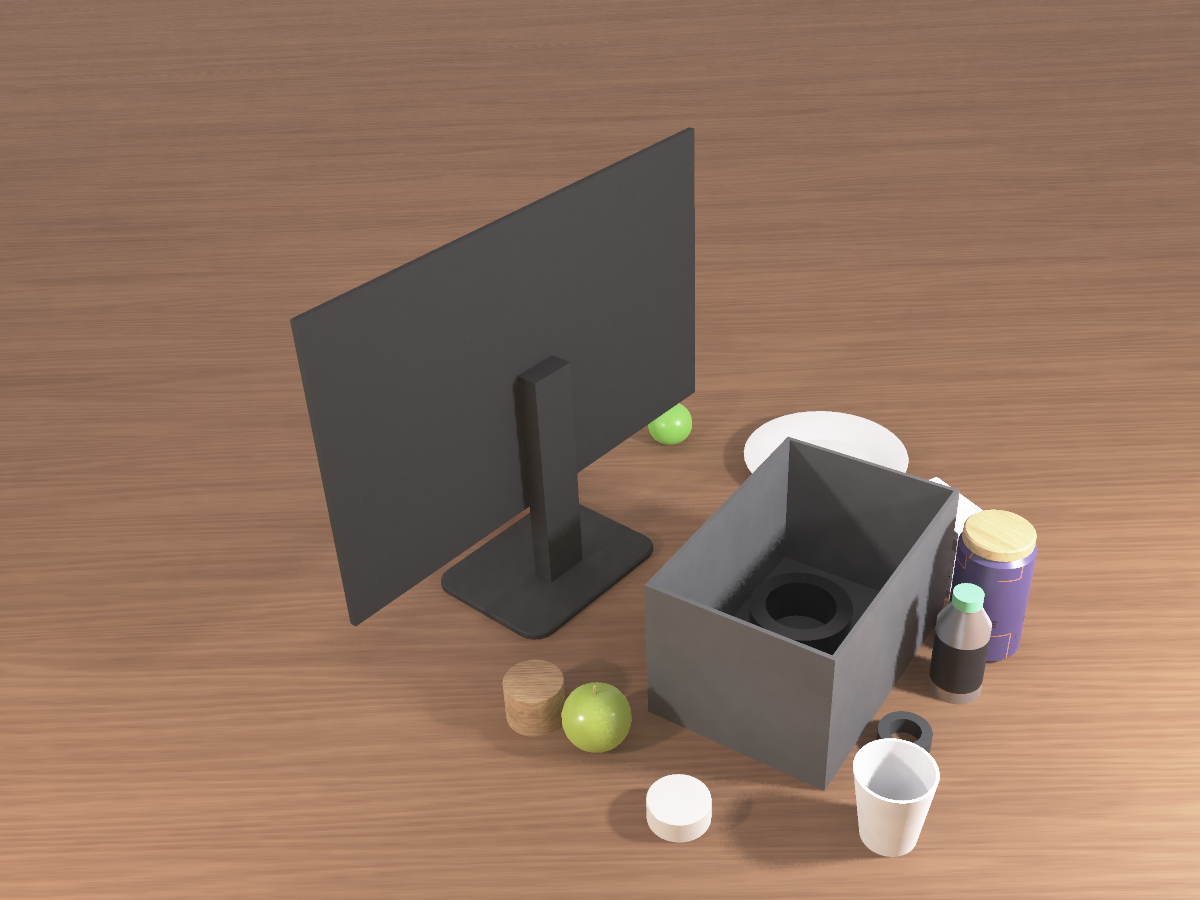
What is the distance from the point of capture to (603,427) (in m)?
1.513

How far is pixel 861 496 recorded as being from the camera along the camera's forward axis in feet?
4.638

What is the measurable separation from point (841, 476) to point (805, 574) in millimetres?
115

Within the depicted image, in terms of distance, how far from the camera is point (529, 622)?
1437mm

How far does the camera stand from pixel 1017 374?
1.851m

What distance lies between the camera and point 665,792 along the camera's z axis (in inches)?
47.57

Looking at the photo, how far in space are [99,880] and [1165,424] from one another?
140.5 cm

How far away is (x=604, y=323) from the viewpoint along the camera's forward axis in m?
1.444

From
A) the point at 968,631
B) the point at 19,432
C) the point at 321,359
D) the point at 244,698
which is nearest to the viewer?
the point at 321,359

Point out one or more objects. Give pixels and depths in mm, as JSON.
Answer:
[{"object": "monitor", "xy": [506, 394], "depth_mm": 1354}]

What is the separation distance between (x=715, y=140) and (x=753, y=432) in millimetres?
1134

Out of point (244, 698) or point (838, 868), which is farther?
point (244, 698)

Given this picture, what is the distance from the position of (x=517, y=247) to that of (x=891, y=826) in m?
0.653

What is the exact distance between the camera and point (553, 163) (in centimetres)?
259.9

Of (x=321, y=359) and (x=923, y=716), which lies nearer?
(x=321, y=359)

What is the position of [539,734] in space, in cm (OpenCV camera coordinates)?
(-6.2, 28.9, 130.7)

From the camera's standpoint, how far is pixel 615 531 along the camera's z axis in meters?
1.568

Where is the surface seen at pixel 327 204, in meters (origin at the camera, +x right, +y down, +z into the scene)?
(-0.524, -0.472, 2.473)
